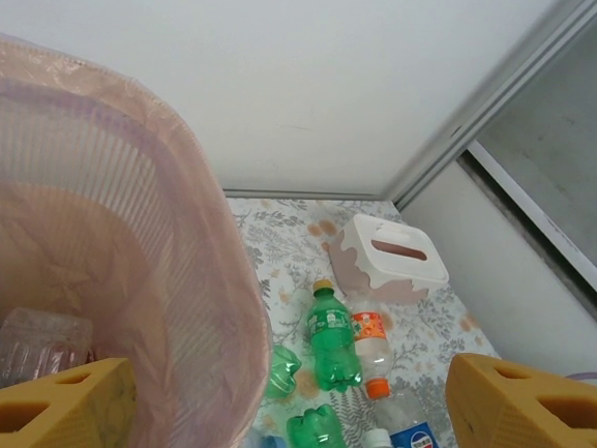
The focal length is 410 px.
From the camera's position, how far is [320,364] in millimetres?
538

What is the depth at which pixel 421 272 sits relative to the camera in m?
0.698

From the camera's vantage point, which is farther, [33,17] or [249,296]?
[33,17]

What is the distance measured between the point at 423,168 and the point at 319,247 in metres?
0.400

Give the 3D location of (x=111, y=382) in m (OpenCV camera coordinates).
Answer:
(-0.039, 0.033, 0.082)

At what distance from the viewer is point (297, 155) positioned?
0.784 m

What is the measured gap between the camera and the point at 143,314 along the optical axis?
299 mm

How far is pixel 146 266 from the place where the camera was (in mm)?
298

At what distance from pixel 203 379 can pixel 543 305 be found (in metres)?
0.877

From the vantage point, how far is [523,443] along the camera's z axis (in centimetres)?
6.6

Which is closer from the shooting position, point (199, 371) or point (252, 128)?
point (199, 371)

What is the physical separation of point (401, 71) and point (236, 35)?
1.103 feet

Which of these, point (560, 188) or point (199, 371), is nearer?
point (199, 371)

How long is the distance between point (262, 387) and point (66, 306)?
302mm

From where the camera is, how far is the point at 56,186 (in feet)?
0.970

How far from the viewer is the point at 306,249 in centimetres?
71.8

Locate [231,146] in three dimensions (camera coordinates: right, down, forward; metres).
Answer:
(-0.113, -0.130, 0.681)
